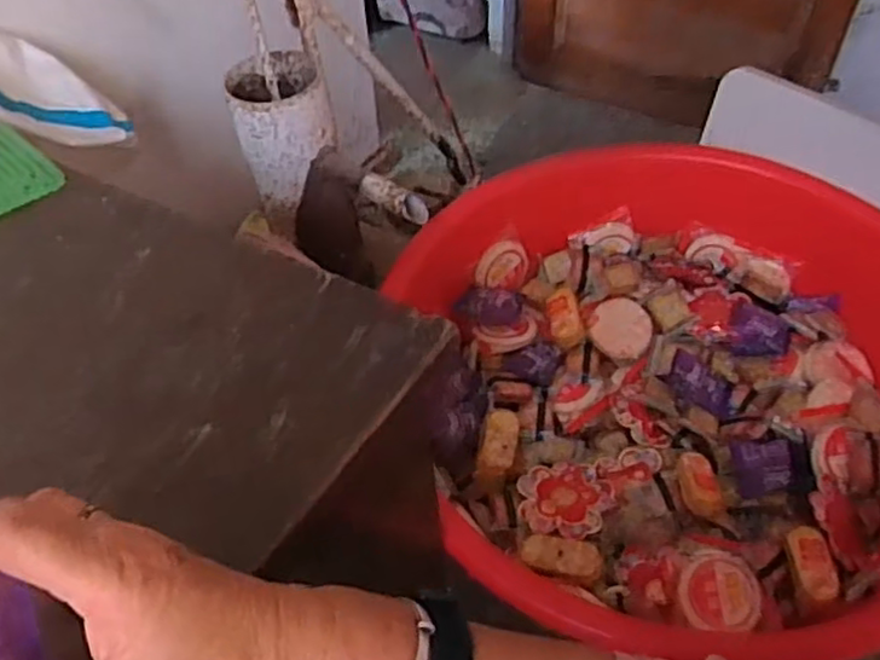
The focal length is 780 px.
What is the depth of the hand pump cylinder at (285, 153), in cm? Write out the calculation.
Endpoints: (247, 59), (292, 234)
Physical size ≈ 20.6 cm
Size in the image = √((292 - 247)² + (234 - 59)²) = 181 px
Depth = focal length × physical size / size in the image = 780 × 20.6 / 181 = 88.8 cm
